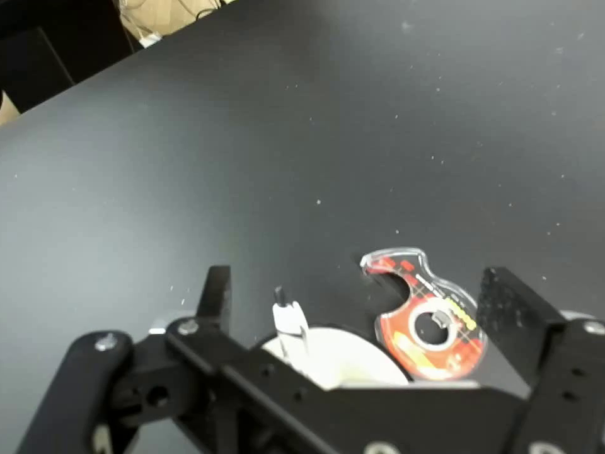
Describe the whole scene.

A black gripper reaches in from the bottom of the view over a dark, speckled tabletop. Near its jaws are a white pen-like object with a dark tip, a round white item, and a clear and red piece of packaging with a ring in it. Past the table's edge, at the top left, there is a dark area and something tan.

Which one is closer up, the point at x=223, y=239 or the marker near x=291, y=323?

The marker near x=291, y=323

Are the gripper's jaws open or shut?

Open

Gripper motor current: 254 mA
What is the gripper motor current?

254 mA

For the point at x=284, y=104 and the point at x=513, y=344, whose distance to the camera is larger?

The point at x=284, y=104

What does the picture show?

A black robot gripper is above a dark table with a few small white and red items on it.

